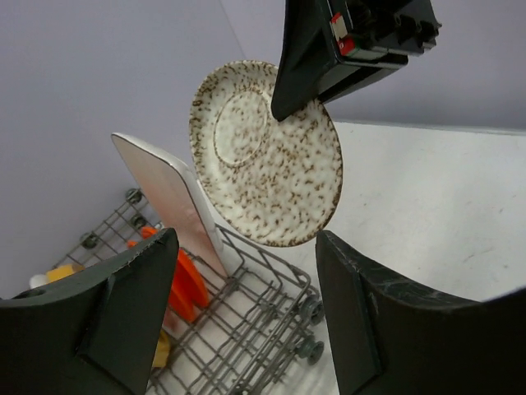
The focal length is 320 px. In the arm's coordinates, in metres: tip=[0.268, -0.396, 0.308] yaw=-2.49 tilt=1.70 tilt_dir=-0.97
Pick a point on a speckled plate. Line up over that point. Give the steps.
Speckled plate: at (267, 156)
Spot straight below the gripper: below the image
Error right in the image ≈ 0.003 m
Error up in the image ≈ 0.097 m
Image right, in the arm's axes = (cos(yaw), sin(yaw)) = (cos(-2.49), sin(-2.49)) = (-0.795, -0.606)
Image up, in the arm's axes = (-sin(yaw), cos(yaw)) = (0.606, -0.795)
Move = error right * image right + error up * image up = 0.003 * (-0.795, -0.606) + 0.097 * (0.606, -0.795) = (0.056, -0.079) m
Goal = tip + move = (0.268, -0.396) + (0.056, -0.079) = (0.324, -0.475) m
Length of the move = sqrt(0.056^2 + (-0.079)^2) = 0.097 m
Lined up already (within 0.02 m)? 0.097 >= 0.02, so no
